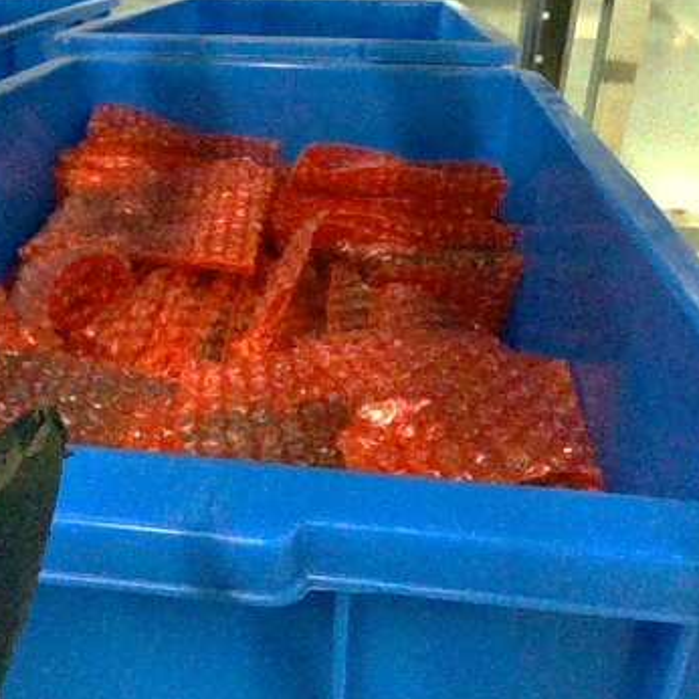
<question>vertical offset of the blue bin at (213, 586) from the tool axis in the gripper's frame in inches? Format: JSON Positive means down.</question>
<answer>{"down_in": 2.2}</answer>
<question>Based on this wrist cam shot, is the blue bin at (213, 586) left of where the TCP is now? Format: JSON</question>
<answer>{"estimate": true}</answer>
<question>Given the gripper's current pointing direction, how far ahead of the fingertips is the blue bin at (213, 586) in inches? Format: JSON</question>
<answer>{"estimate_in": 0.8}</answer>
